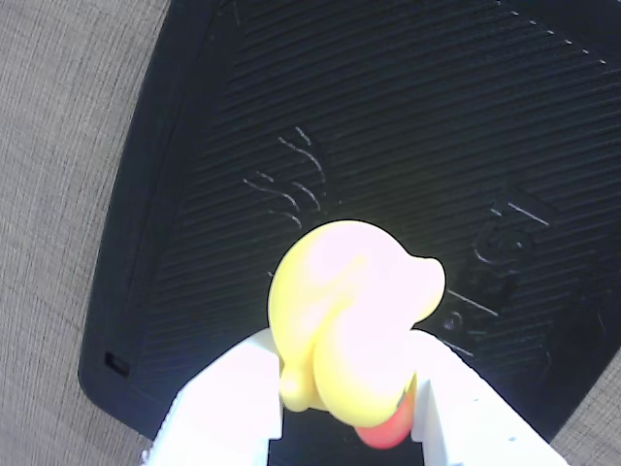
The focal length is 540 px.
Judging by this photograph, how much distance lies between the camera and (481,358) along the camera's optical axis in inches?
4.16

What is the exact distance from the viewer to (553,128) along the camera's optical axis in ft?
0.293

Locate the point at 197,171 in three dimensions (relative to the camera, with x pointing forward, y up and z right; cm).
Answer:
(10.8, 1.2, -3.2)

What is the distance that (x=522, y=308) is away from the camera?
10.1cm

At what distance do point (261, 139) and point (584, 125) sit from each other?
0.062 metres

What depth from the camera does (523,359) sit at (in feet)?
0.342

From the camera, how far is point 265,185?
0.345 ft

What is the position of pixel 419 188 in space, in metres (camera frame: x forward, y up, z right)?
(0.098, 0.008, 0.013)

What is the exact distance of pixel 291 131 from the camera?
101mm

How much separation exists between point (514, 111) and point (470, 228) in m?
0.024

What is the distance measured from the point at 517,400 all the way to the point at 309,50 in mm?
86

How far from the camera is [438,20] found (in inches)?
3.44

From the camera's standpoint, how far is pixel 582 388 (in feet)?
0.341

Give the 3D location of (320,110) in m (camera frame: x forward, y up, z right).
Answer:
(0.098, 0.022, -0.005)

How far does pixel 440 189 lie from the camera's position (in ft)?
0.319

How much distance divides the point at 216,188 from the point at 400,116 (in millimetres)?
41

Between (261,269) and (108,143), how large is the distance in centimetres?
5.2
